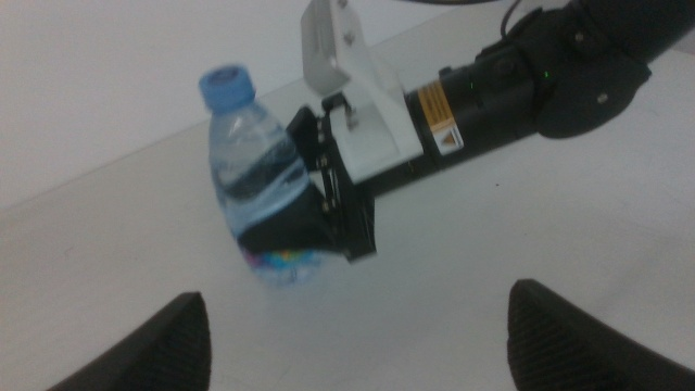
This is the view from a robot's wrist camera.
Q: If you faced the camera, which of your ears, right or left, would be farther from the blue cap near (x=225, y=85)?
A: left
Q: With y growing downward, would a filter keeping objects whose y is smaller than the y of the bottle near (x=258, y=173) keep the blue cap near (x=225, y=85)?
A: yes
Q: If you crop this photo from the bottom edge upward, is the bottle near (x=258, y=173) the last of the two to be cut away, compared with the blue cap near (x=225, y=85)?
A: no
